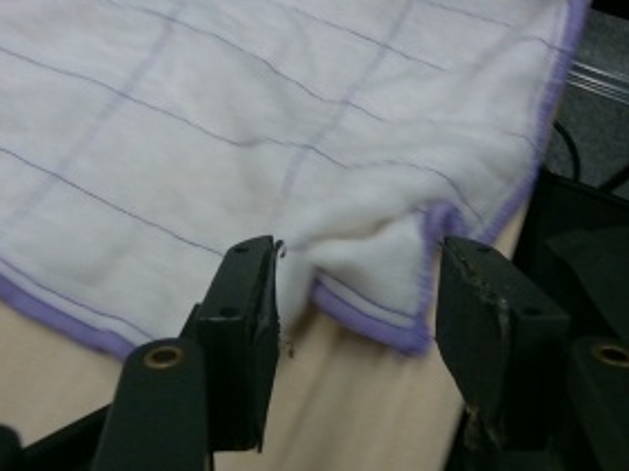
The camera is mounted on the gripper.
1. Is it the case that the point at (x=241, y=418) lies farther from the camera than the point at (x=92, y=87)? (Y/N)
N
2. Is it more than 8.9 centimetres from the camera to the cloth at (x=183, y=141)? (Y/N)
Y
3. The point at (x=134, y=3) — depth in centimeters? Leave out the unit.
22.4
